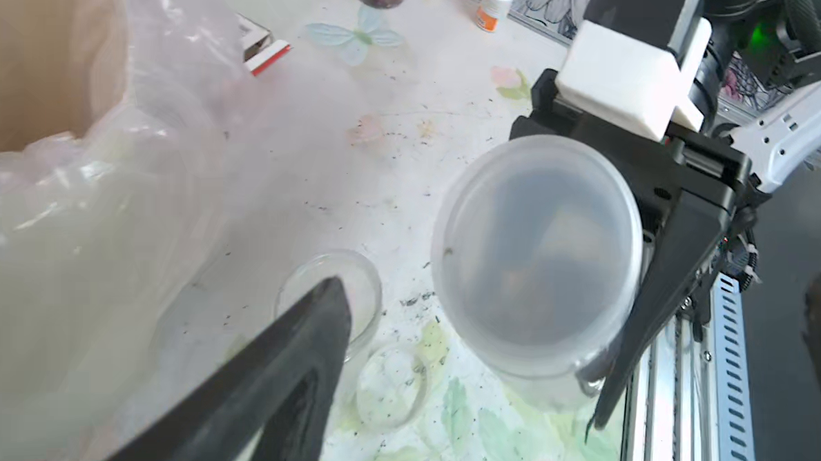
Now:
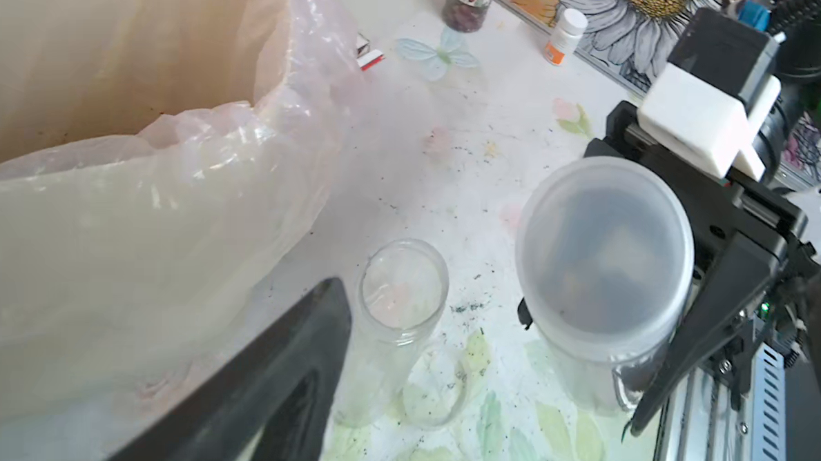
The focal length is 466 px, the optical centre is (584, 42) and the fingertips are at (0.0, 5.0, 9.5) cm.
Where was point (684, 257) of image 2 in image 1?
[631, 230]
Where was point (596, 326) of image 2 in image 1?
[543, 332]
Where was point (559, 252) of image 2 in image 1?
[494, 248]
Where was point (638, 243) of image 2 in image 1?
[581, 220]
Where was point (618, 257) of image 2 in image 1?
[561, 237]
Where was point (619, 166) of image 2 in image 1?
[548, 144]
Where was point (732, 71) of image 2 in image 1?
[658, 19]
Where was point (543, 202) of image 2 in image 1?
[463, 198]
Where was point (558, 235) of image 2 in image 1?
[489, 230]
